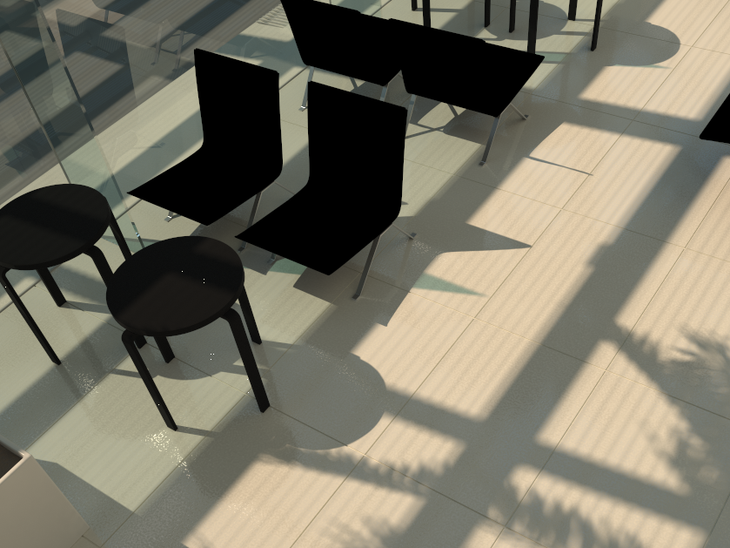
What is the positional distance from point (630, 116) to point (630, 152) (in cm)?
45

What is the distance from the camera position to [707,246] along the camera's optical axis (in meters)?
4.73

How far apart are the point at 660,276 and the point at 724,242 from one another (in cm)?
51

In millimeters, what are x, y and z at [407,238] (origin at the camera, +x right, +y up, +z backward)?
(278, 221, -5090)

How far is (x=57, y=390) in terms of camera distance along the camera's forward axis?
4413 mm

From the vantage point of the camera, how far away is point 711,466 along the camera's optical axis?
357 cm

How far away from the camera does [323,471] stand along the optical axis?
379cm

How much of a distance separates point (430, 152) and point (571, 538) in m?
3.21

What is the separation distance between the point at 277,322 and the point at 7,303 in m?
1.81

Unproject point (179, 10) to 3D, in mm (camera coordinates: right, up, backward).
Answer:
(-1232, 1704, -5574)

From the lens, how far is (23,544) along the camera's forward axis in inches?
132

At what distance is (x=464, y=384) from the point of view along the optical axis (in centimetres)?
412

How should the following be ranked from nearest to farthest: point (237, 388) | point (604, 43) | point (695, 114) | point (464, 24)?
1. point (237, 388)
2. point (695, 114)
3. point (604, 43)
4. point (464, 24)

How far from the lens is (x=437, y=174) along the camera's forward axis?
18.2ft

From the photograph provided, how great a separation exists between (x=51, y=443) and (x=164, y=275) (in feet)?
3.93

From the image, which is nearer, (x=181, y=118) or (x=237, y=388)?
(x=237, y=388)

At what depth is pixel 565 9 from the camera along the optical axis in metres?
7.11

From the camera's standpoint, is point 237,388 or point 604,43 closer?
point 237,388

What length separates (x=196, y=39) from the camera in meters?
5.76

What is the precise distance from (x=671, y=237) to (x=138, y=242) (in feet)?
11.1

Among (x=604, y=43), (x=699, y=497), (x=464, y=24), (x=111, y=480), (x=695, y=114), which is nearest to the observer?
(x=699, y=497)

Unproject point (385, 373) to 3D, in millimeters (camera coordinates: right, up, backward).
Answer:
(116, -550, -4244)
